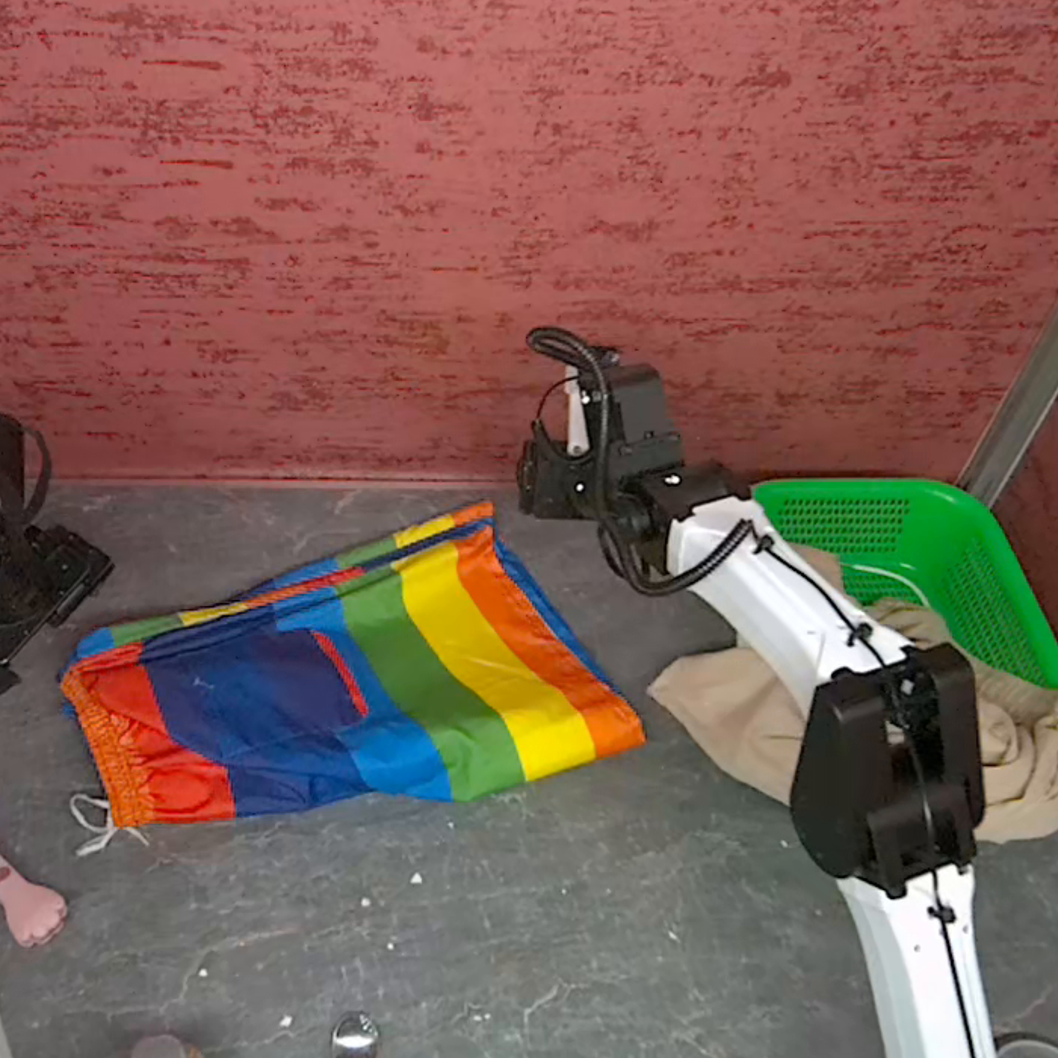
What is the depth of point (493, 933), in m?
0.913
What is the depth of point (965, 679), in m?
0.620
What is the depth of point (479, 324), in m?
1.099
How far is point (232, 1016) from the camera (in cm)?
86.6
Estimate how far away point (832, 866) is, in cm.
65.4
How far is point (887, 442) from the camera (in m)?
1.242
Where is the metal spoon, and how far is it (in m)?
(358, 1040), 0.844 m
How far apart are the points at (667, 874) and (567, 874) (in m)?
0.086
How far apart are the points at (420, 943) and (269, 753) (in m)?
0.204
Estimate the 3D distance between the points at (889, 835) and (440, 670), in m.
0.505
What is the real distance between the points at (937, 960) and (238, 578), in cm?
75.2
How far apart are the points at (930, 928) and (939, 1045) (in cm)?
7.2
